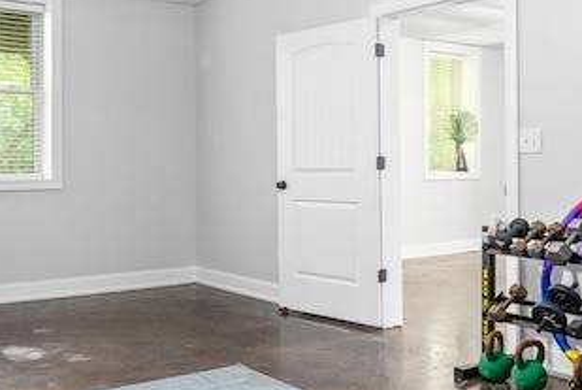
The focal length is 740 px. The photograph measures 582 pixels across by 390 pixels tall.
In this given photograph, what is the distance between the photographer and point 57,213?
5.99m

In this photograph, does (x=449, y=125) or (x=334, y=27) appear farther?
(x=449, y=125)

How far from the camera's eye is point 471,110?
9.58 meters

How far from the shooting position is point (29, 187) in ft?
19.1

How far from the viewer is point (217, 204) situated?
6.52 m

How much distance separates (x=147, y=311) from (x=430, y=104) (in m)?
5.11

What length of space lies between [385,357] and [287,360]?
568 millimetres

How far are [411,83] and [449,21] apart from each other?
3.64ft

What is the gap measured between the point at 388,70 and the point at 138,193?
8.58 ft

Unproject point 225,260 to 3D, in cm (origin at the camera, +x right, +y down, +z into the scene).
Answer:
(-58, 57, 645)

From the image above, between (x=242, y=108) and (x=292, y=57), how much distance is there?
0.85 metres

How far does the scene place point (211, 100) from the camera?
6.54m

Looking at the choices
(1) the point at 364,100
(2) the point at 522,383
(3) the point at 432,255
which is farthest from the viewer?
(3) the point at 432,255

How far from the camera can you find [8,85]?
5.80 meters

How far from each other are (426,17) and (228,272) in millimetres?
3541

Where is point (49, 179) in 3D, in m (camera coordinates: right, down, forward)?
(-1.99, -0.12, 5.93)

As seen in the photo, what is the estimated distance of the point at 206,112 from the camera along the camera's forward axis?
663 centimetres

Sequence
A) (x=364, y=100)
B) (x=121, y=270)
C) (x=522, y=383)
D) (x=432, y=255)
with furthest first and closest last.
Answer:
(x=432, y=255) > (x=121, y=270) > (x=364, y=100) > (x=522, y=383)

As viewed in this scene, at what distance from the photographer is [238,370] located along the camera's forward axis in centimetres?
395

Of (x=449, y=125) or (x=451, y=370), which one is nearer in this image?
(x=451, y=370)

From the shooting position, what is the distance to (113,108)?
628cm

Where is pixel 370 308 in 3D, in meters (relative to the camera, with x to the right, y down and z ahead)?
(0.52, 0.75, 5.04)

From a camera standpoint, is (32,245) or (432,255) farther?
(432,255)
